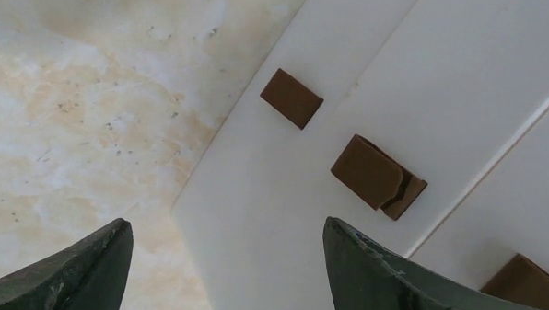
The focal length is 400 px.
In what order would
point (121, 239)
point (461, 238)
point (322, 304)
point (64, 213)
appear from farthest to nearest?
1. point (64, 213)
2. point (322, 304)
3. point (461, 238)
4. point (121, 239)

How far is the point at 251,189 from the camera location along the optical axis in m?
0.236

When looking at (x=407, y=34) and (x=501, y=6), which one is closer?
(x=501, y=6)

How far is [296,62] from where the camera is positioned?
0.241 m

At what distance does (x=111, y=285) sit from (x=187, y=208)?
0.536ft

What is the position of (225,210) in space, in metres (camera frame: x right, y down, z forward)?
(-0.031, 0.035, 0.249)

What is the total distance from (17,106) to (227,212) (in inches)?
5.19

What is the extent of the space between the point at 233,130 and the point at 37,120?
0.386 ft

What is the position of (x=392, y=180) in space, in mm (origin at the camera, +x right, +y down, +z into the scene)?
(48, 11, 169)

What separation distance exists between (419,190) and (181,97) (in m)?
0.151

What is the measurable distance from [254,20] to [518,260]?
0.604 ft

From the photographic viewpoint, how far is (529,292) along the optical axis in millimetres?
130

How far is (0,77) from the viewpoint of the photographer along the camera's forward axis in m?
0.188

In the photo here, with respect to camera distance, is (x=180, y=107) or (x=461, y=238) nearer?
(x=461, y=238)

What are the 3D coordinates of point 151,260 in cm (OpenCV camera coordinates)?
(-10.0, 8.6, 31.3)

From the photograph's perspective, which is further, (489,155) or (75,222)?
(75,222)

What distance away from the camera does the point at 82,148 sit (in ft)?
0.756

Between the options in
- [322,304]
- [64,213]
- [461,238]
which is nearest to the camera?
[461,238]

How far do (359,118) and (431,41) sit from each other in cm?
4.5

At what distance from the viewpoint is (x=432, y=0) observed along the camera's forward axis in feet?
0.627

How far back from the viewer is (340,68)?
21.5 cm

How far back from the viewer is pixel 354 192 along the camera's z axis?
18.7 cm

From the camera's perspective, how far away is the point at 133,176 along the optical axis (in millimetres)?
260
